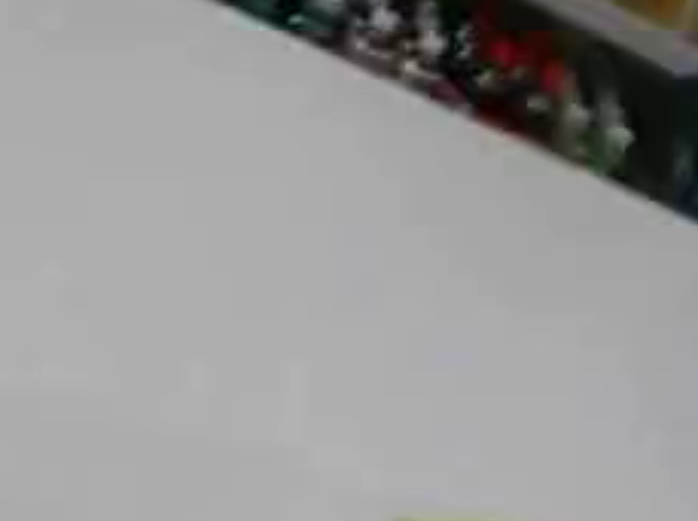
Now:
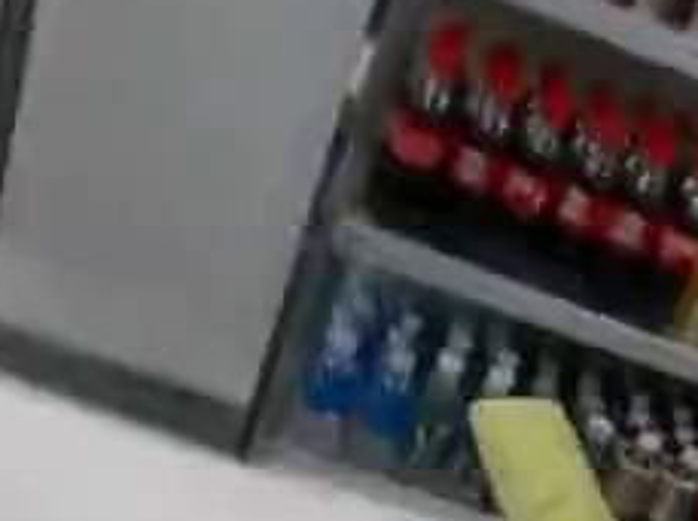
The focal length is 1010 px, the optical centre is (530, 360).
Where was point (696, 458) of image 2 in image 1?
[435, 44]
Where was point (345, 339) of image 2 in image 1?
out of view
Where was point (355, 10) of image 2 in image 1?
out of view
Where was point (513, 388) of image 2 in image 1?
out of view
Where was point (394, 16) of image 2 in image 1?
out of view
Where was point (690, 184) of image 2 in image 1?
out of view
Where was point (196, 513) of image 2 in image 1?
out of view
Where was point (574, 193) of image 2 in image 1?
out of view
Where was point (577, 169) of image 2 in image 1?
out of view
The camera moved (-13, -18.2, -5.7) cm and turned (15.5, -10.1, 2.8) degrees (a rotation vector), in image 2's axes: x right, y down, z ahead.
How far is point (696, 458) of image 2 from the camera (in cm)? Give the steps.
Same point in image 1: (435, 44)
Lens distortion: small
Corrected for the turn = (435, 44) rotated by (-15.5, 10.1, -2.8) degrees = (607, 328)
Shift in y = 328 − 458 = -130 px
Pixels from centre = 328 − 360 = -32 px
Depth = (focal length × move down − pixels from centre × move ahead) / shift = (1010 × (-18.2) − (-32) × (-5.7)) / (-130) = (-18382 − 182.4) / (-130) = -18564.4 / (-130) = 142.8 cm
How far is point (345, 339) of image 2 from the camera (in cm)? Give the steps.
Same point in image 1: out of view, so can't triangulate
Estimated depth ≈ 134.9 cm
